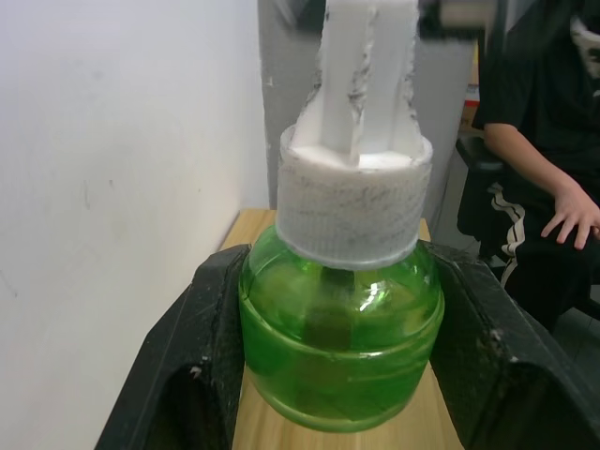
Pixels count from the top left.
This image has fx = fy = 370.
* **distance from the bottle at (342, 328) to the seated person at (544, 179) (centimeters):** 100
* **greater camera distance (the spot at (314, 425), the seated person at (544, 179)):** seated person at (544, 179)
* **farther of the spot at (580, 97) and the spot at (305, 262):** spot at (580, 97)
* **nearest to cam (the spot at (478, 150)|the bottle at (342, 328)):** bottle at (342, 328)
* **the spot at (337, 234) depth estimate (centimeters):** 6
* **the spot at (364, 333) observed depth (centimeters):** 6
* **the spot at (159, 338) camera range (centimeters):** 6
* **the spot at (580, 97)–the spot at (314, 425) distance (centimeters):** 110
